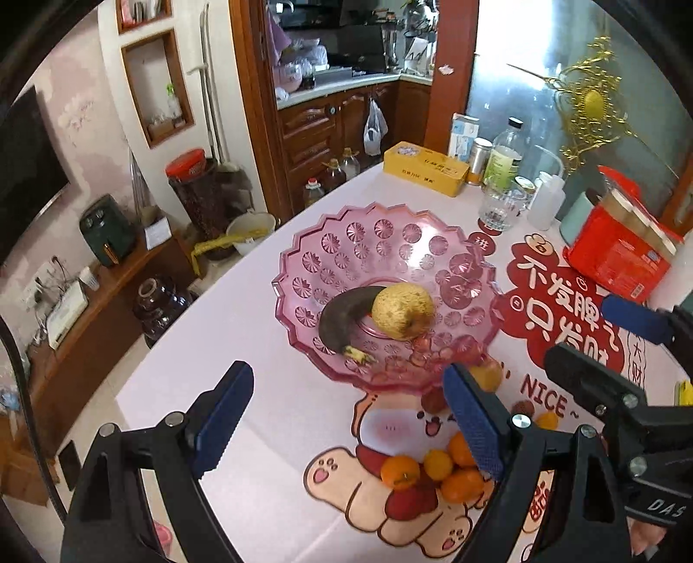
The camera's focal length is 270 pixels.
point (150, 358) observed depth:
0.311 m
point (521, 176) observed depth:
0.478 m
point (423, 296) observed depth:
0.293 m
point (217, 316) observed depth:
0.353 m
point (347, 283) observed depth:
0.372 m
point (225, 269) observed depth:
1.361 m
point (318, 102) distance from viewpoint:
1.148 m
